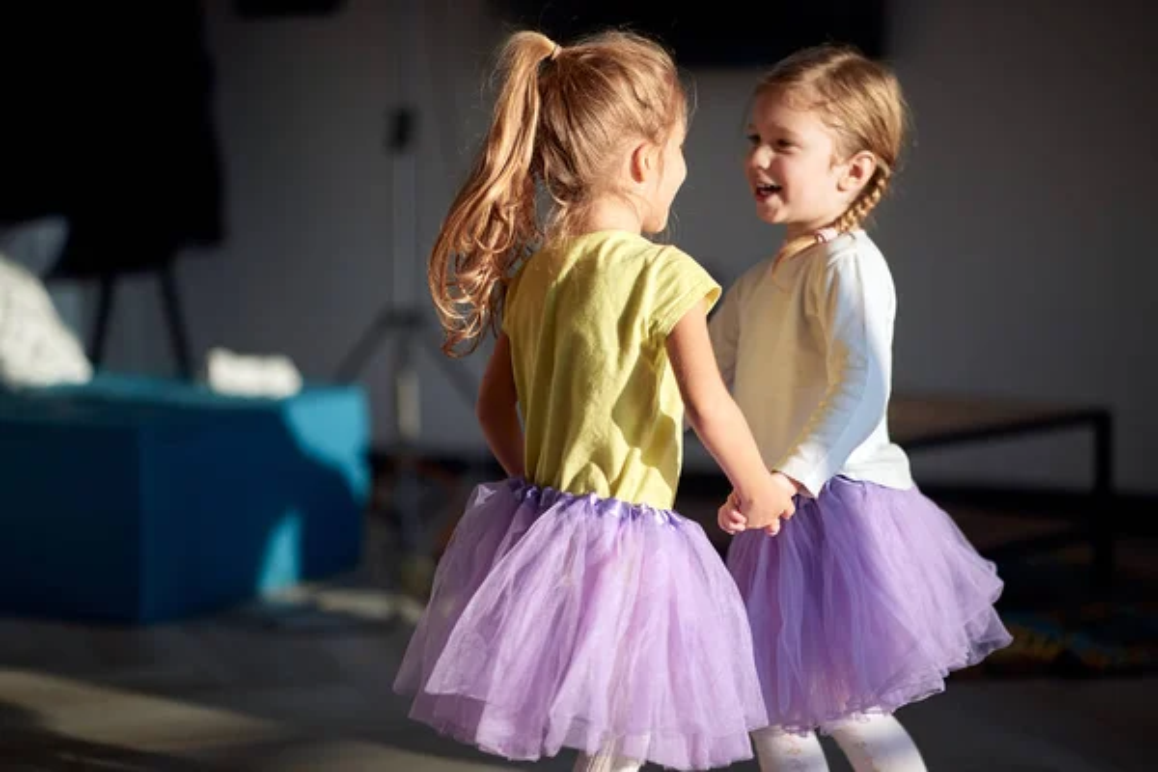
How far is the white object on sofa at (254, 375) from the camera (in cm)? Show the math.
Edges: (206, 368), (303, 381)
Real span ≈ 23.6 cm
Span in the image = √((303 − 206)² + (381 − 368)²) = 98 px
Focal length ≈ 1690 px
Depth = focal length × real span / span in the image = 1690 × 23.6 / 98 = 407.0 cm
